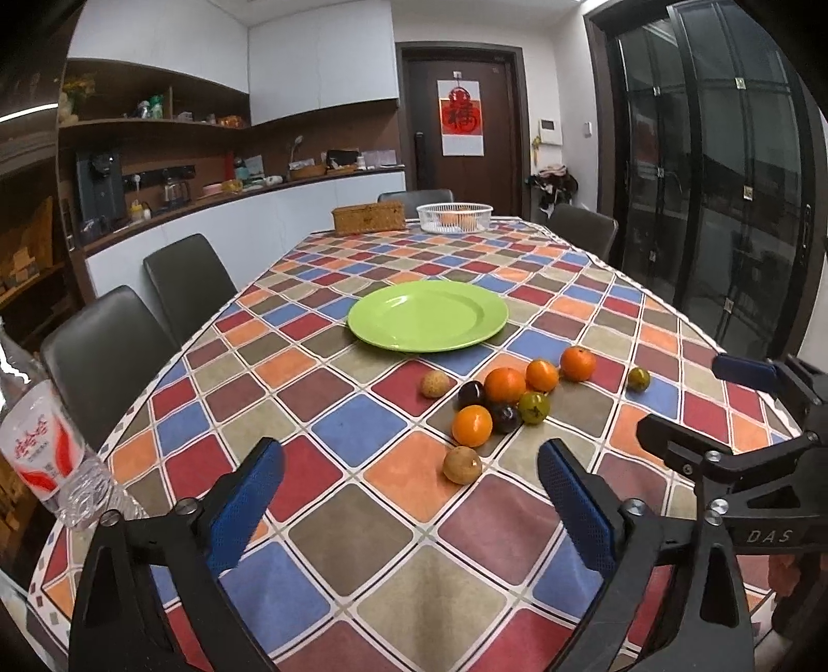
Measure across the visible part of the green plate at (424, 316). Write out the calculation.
Actual size ≈ 21.7 cm
Edges: (348, 316), (507, 316)
Size in the image = 507 - 348 = 159 px
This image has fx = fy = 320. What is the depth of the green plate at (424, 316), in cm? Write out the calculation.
Depth = focal length × actual size / size in the image = 320 × 21.7 / 159 = 43.7 cm
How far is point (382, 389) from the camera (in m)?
0.33
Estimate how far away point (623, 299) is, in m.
0.49
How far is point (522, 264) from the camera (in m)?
0.65
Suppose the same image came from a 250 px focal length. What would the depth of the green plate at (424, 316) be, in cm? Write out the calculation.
Depth = focal length × actual size / size in the image = 250 × 21.7 / 159 = 34.1 cm
